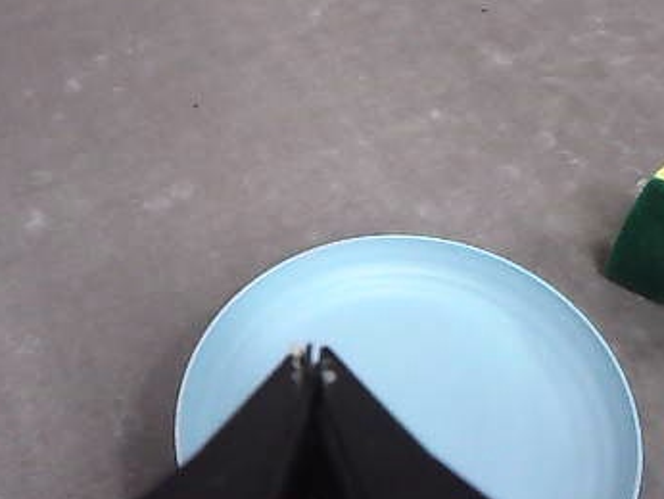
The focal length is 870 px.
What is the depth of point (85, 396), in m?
0.43
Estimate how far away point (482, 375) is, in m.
0.42
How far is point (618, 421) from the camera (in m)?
0.38
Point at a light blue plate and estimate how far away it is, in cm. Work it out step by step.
Pixel: (482, 361)
Edges: (208, 329), (638, 420)
Size in the image = √((638 - 208)² + (420 - 329)²) = 440 px
Actual size ≈ 19.7 cm
Depth = focal length · actual size / size in the image = 870 · 19.7 / 440 = 39.0 cm
